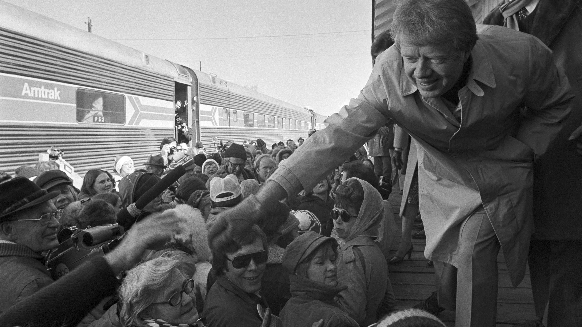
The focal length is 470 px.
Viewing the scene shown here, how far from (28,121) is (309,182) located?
7.48 metres

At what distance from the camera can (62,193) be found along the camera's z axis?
4465mm

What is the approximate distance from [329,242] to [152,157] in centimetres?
560

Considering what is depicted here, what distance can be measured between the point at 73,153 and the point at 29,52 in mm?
2080

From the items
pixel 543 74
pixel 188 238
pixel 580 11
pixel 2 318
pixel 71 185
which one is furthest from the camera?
pixel 71 185

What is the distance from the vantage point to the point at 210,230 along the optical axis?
1.67 m

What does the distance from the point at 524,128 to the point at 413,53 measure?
0.67 m

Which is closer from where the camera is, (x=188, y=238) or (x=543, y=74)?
(x=543, y=74)

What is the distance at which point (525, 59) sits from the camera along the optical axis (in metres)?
1.92

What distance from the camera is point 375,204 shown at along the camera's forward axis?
3.18 meters

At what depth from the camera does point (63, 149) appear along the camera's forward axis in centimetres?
888

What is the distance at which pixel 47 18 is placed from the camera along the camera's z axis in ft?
28.4

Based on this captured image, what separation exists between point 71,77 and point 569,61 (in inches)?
345

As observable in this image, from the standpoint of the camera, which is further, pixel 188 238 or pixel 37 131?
pixel 37 131

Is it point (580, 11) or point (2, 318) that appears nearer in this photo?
point (2, 318)

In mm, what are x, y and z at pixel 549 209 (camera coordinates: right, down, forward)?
(1232, 220, 2254)

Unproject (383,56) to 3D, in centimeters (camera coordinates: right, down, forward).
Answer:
(40, -47, 206)

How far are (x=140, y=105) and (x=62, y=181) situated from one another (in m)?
8.03

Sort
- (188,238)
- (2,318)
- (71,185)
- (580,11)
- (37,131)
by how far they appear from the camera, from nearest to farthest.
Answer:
1. (2,318)
2. (580,11)
3. (188,238)
4. (71,185)
5. (37,131)

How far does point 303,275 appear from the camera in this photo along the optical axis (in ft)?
7.87

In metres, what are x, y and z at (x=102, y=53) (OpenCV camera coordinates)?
(-4.05, -2.36, 10.17)

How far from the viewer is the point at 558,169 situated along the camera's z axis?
2266 millimetres

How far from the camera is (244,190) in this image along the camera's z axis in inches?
161
